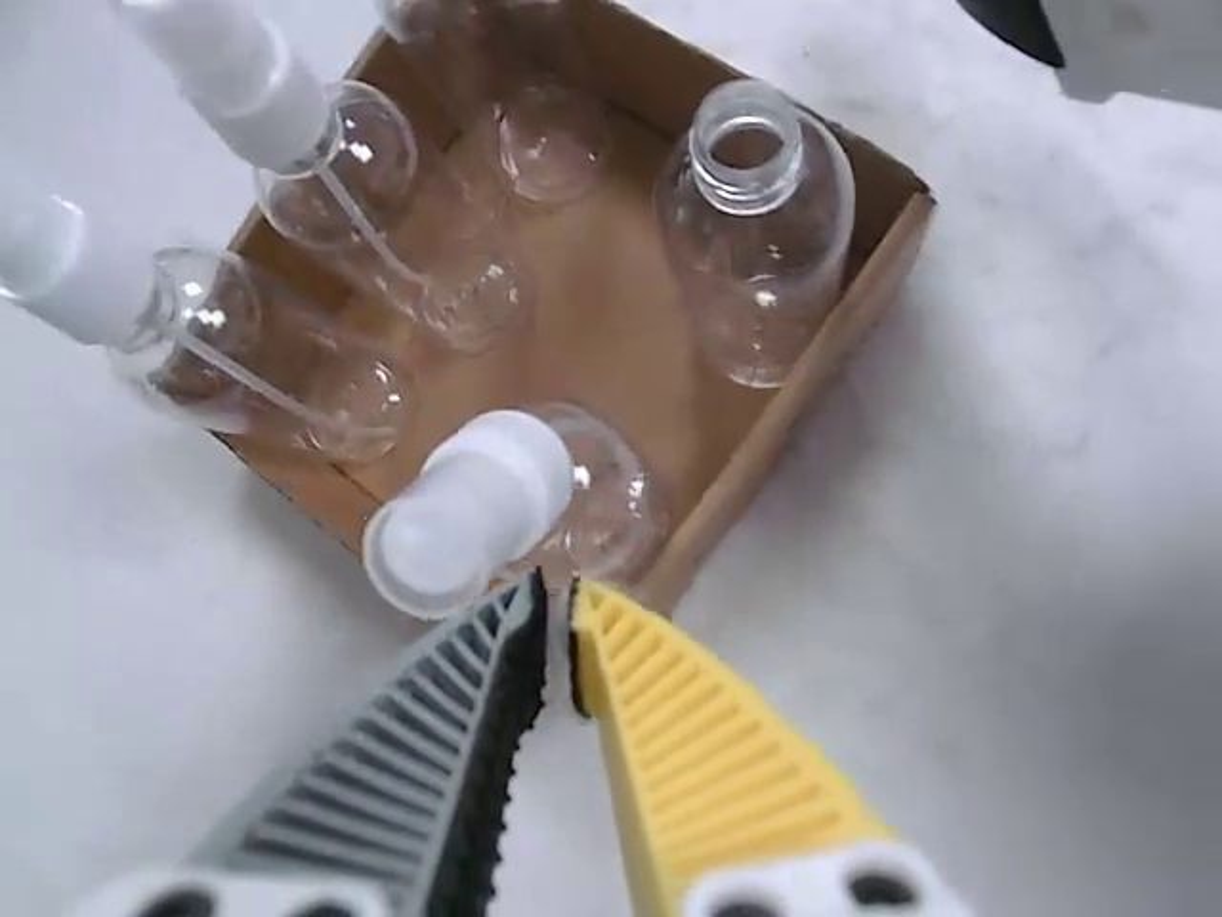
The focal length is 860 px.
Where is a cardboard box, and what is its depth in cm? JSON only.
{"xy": [604, 344], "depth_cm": 27.0}
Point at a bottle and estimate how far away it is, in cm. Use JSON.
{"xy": [350, 182], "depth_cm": 18.6}
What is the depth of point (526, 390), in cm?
27.2
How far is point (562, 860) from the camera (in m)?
0.245
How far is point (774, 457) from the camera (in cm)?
23.9
